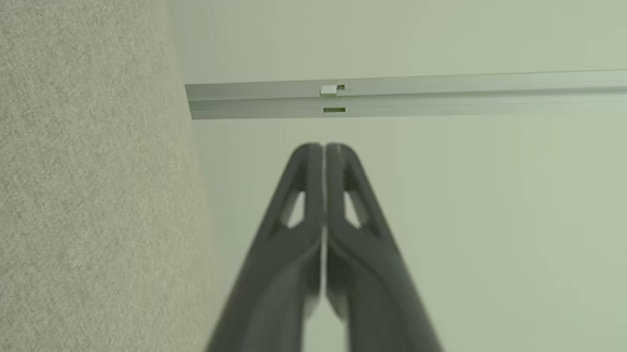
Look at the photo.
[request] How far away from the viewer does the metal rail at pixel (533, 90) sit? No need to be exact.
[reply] 74 cm
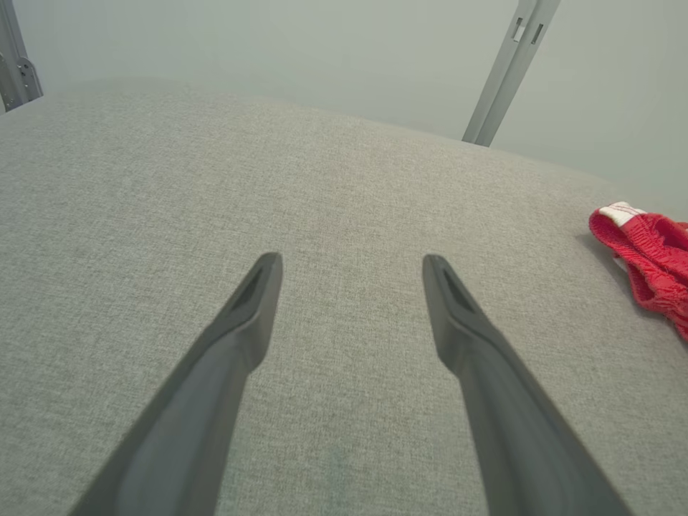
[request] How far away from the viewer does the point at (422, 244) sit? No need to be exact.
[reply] 26 cm
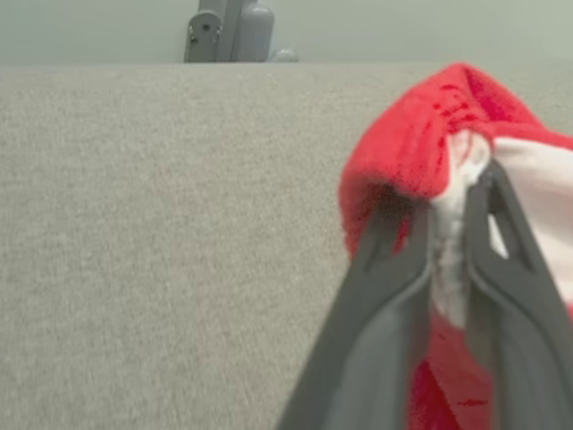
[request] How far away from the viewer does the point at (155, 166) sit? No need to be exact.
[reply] 36 cm
